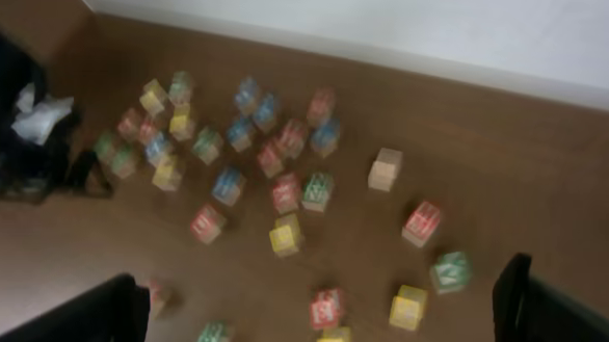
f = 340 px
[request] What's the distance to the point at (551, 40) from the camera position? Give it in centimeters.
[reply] It's roughly 43.2 cm from the lens.
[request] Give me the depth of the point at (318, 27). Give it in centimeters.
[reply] Depth: 60.4 cm.
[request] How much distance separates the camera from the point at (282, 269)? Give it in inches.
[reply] 18.6 in from the camera.
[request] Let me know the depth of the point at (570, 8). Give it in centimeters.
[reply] 39.3 cm from the camera.
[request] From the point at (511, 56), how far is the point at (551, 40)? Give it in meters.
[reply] My estimate is 0.052 m.
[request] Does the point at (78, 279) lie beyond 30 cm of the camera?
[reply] yes
